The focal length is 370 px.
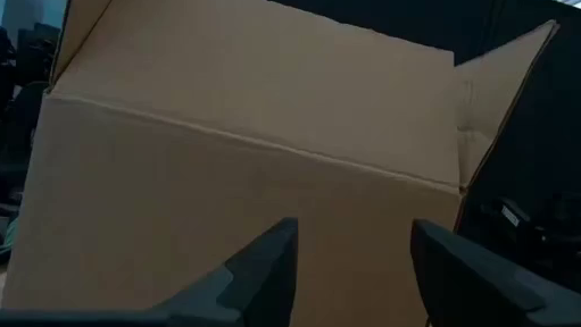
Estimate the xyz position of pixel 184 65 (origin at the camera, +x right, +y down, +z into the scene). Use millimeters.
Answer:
(-66, -62, 240)

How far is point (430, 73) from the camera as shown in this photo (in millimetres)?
267

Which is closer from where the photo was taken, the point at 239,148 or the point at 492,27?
the point at 239,148

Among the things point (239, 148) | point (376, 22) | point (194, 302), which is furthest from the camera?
point (376, 22)

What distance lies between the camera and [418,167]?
227 millimetres

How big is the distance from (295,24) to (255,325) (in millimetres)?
245

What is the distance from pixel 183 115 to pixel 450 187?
169 millimetres

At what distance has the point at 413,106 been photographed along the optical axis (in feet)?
0.821

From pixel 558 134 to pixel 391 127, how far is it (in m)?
1.174

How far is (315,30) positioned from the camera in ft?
0.888

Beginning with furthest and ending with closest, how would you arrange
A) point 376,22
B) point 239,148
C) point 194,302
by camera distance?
point 376,22 → point 239,148 → point 194,302

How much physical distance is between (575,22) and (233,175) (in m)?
1.359

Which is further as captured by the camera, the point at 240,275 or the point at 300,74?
the point at 300,74

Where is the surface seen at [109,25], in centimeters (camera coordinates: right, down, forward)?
(-11.5, -8.8, 24.6)

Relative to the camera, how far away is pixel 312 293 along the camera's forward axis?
0.235 m

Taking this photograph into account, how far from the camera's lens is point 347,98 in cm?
24.6

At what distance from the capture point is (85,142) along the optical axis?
0.227 m

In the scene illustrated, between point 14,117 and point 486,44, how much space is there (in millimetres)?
2466

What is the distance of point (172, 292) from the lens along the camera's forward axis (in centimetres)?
23.6

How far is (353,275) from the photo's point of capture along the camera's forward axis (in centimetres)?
23.2

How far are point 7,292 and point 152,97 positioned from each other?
0.523 feet

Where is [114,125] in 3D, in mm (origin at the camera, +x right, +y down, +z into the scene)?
(-103, -22, 224)

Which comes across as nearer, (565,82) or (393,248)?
(393,248)
